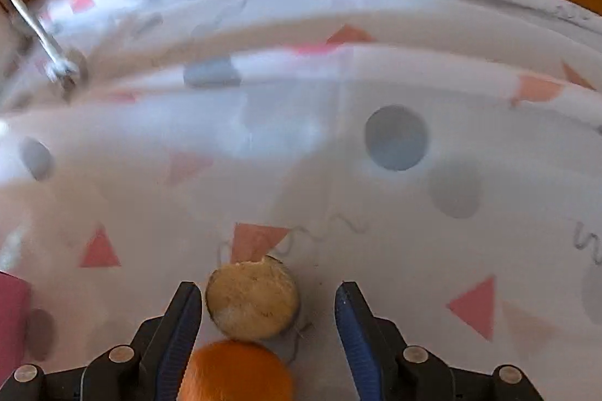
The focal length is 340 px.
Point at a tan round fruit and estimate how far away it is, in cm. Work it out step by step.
Location: (252, 300)
Opposite edges: (208, 310), (297, 290)
Span in the image = √((297 − 208)² + (310 − 290)²) = 91 px
True span ≈ 3.4 cm
Depth = focal length × true span ÷ span in the image = 340 × 3.4 ÷ 91 = 12.7 cm
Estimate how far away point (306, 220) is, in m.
0.15
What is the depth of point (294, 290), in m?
0.12
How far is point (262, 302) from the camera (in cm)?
11.8
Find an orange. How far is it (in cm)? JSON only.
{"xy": [236, 389], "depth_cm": 9.8}
